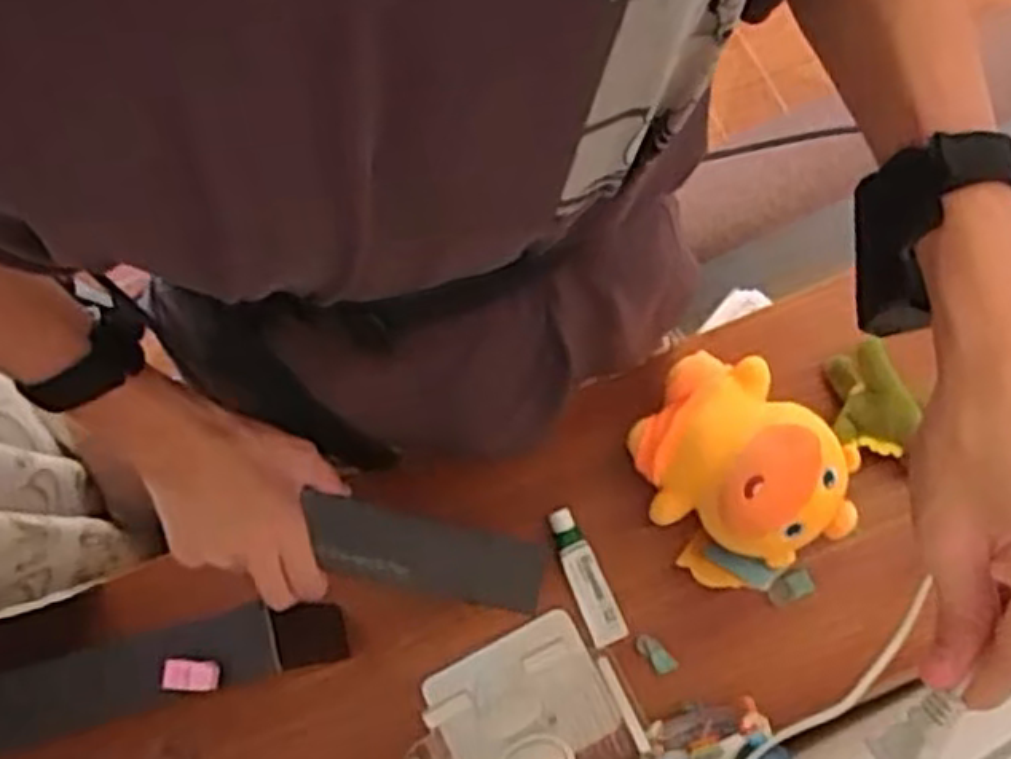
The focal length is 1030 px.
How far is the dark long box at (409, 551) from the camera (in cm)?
74.4
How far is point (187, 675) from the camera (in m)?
0.621
